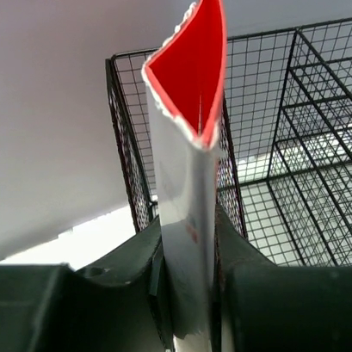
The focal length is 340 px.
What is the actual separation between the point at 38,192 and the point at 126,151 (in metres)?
0.20

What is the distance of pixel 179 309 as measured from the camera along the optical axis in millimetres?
90

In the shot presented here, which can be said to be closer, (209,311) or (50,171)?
(209,311)

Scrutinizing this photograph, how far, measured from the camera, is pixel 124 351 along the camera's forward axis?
0.202 feet

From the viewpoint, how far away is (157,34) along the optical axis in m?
0.33

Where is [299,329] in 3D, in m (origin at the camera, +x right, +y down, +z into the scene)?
(0.011, 0.014, 0.029)

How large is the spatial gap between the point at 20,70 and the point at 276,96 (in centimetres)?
30.6

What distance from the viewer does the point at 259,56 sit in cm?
39.3

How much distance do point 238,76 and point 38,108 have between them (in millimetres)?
227

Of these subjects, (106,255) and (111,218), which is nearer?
(106,255)

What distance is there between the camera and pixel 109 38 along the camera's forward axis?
1.038 feet

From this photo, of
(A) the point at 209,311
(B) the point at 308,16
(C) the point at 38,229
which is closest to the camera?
(A) the point at 209,311

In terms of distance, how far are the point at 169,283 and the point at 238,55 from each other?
34.1cm

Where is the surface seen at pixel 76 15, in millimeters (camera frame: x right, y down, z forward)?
(-84, -136, 291)

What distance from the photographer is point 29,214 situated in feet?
1.48

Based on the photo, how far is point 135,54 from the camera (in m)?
0.32

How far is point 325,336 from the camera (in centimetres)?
2.9
